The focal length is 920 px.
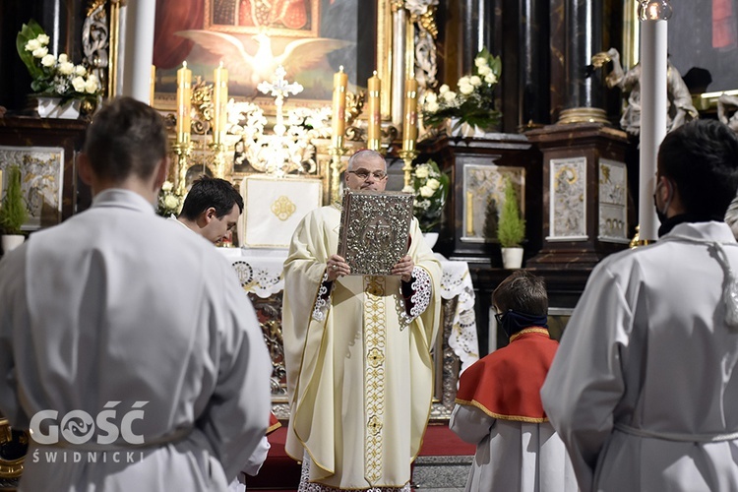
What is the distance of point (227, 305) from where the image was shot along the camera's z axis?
2043 mm

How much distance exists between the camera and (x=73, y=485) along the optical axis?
1.99 m

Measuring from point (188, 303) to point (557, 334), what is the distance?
5.66 metres

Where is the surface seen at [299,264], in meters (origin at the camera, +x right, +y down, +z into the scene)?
(-0.35, 0.09, 4.68)

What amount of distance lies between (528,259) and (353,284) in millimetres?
3416

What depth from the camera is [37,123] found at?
291 inches

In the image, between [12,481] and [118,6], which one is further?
[118,6]

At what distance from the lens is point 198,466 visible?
2.06m

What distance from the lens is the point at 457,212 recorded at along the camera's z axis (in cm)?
782

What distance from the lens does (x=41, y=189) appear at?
741 centimetres

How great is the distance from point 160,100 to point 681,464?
21.2 ft

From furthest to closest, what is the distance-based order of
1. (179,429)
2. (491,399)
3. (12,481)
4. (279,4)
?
(279,4) → (12,481) → (491,399) → (179,429)

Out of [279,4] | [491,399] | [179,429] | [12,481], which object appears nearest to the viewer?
[179,429]

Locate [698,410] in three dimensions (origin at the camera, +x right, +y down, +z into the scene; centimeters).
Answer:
(83, 41, 232)

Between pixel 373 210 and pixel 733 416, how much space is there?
238cm

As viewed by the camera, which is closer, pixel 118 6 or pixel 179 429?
pixel 179 429

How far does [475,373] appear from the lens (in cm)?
340

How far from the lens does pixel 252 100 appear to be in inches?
318

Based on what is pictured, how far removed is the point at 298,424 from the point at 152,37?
6.77 feet

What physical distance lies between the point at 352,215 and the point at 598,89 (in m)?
4.07

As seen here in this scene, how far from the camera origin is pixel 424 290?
4.68 meters

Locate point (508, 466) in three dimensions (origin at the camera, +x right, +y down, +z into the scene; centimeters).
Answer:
(50, 80, 334)

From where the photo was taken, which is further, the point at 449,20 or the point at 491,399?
the point at 449,20
